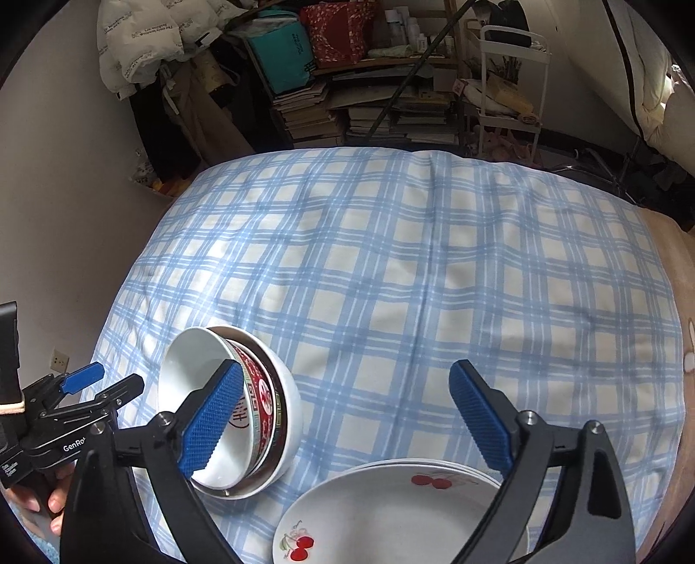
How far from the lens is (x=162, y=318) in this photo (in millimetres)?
288

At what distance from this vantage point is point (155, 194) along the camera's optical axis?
37.87 inches

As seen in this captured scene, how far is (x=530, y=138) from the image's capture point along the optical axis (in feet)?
2.66

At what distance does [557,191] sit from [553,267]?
0.14 meters

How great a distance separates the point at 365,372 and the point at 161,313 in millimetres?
275

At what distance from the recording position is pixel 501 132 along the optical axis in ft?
2.66

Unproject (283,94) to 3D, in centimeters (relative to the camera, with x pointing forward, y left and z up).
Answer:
(75.8, 22.4, 69.1)

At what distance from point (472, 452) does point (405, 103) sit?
967 mm

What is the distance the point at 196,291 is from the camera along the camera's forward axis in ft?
0.94

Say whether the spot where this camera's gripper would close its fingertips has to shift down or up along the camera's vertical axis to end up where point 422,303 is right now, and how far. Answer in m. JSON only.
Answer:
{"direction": "up", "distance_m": 0.023}

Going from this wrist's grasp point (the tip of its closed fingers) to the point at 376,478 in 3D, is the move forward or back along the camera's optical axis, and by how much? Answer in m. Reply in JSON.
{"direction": "forward", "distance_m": 0.020}

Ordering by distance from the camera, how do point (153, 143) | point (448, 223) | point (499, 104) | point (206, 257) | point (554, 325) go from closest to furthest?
point (554, 325) → point (448, 223) → point (206, 257) → point (499, 104) → point (153, 143)

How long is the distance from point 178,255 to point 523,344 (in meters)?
0.43

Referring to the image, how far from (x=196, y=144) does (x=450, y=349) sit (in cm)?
110.2

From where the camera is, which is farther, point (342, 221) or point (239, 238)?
point (239, 238)

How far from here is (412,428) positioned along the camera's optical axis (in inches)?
6.99

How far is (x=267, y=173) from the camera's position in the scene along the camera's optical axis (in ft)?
1.25

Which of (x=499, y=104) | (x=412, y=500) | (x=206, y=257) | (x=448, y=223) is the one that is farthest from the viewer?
(x=499, y=104)

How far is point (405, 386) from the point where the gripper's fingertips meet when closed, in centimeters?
8.8

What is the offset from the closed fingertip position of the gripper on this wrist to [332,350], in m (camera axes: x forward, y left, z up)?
(0.091, 0.013, -0.016)

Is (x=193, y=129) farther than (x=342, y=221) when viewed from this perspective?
Yes

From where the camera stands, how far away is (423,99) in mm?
724

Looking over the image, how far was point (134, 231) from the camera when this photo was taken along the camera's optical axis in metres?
0.92

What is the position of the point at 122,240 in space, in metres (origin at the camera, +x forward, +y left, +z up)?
(0.867, 0.996, 0.211)

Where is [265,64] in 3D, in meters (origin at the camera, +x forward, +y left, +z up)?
(0.627, 0.270, 0.740)

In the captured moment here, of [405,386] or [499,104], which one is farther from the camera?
[499,104]

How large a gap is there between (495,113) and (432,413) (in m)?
0.76
